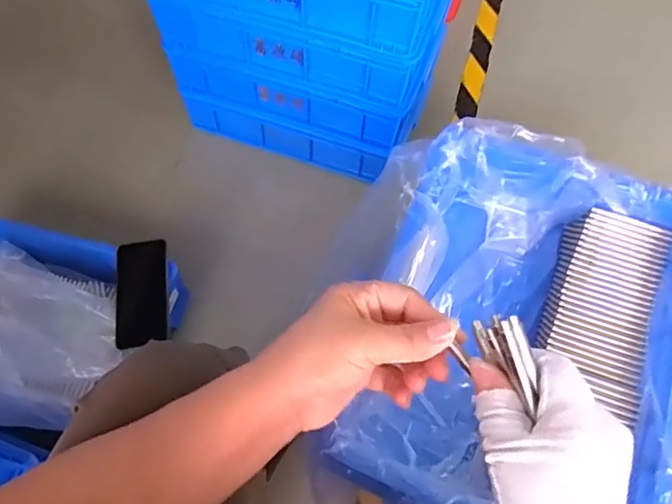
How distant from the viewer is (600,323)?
0.64m

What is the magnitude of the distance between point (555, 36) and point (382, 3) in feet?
1.84

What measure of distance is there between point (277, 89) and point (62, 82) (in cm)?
84.9

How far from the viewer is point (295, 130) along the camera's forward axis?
0.95 m

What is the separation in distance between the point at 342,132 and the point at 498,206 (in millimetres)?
293

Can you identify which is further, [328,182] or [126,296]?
[328,182]

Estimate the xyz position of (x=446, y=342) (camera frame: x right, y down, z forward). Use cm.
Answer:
(6.5, 5.4, 33.8)

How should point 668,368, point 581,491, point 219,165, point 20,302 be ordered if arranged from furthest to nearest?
point 219,165
point 20,302
point 668,368
point 581,491

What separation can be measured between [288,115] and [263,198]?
0.18 m

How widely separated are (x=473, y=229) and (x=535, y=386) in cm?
46.6

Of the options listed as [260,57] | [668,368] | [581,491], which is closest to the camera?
[581,491]

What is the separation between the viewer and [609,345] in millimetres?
627

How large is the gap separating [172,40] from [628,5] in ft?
2.63

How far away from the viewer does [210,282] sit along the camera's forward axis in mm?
1016

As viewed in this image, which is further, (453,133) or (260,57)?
(260,57)

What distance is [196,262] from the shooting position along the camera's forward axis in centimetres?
99.5

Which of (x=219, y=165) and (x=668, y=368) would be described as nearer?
(x=668, y=368)

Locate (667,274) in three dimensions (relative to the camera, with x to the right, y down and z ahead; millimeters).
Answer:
(364, 25, 656)

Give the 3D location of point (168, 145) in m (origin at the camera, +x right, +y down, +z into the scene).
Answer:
(-0.310, -0.197, 0.991)

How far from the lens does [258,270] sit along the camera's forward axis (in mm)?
1050

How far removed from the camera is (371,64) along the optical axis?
2.487 ft

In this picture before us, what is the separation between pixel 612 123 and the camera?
1.02 metres

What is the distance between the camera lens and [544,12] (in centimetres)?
110.6
